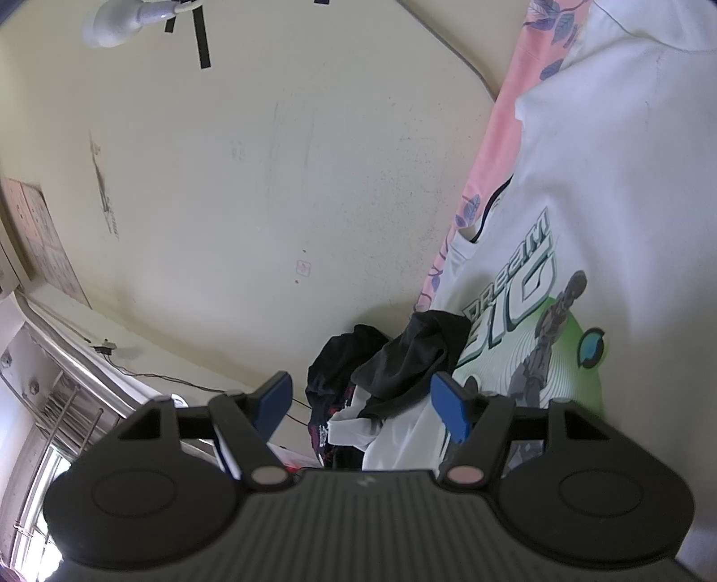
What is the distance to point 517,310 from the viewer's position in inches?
6.72

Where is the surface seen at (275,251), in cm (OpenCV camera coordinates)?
(-15.7, -7.8, 54.2)

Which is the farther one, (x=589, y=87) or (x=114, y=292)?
(x=114, y=292)

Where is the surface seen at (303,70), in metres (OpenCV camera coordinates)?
(-0.078, -0.272, 0.324)

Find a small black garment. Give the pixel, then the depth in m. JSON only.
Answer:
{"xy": [412, 354], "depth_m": 0.258}

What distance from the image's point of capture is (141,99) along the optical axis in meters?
0.371

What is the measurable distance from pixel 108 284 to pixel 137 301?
5.26 inches

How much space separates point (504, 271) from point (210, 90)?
1.430ft

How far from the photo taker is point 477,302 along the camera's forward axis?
0.813 ft

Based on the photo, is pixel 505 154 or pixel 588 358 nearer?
pixel 588 358

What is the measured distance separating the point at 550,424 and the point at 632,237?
7.5 cm

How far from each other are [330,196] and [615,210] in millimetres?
393

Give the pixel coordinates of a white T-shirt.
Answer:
(618, 189)

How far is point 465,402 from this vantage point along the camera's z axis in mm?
95

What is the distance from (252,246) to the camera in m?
0.544

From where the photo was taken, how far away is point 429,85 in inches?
12.30

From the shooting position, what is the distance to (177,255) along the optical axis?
0.608 meters

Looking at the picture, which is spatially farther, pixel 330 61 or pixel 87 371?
pixel 87 371

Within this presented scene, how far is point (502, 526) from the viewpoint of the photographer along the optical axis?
0.042 meters
